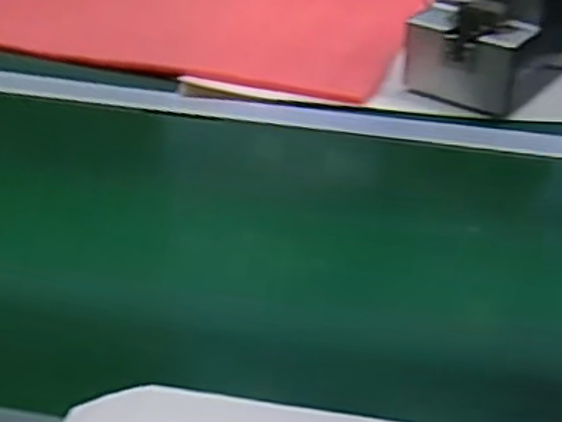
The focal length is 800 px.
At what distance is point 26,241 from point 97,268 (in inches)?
4.38

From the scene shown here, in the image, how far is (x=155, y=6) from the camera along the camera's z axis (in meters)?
1.14

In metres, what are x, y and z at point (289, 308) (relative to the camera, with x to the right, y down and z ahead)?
(0.015, 0.159, 1.291)

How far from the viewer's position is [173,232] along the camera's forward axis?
4.230 feet

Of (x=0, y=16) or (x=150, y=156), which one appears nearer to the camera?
(x=0, y=16)

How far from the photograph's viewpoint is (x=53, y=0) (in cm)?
109.3

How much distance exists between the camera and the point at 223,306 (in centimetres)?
129.0

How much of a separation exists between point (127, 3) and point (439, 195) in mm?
531

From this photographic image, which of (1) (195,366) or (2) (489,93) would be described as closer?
(2) (489,93)

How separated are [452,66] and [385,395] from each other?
23.58 inches

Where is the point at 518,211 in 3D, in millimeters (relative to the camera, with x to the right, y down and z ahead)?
(354, 0, 1169)

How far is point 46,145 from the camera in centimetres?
121.9

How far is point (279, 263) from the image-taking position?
1.30m

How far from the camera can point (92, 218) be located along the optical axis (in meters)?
1.25

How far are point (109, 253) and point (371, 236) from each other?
0.41 m

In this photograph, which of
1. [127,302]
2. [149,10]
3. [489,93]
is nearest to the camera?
[489,93]

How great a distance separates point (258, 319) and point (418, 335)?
0.26m

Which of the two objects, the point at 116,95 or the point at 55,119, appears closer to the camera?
the point at 116,95

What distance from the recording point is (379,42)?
109.4 centimetres

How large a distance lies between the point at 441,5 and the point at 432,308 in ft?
1.77

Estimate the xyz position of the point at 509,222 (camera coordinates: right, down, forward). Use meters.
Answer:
(0.343, 0.017, 1.173)

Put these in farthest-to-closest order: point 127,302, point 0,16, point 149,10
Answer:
point 127,302 → point 149,10 → point 0,16

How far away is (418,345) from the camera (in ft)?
4.03
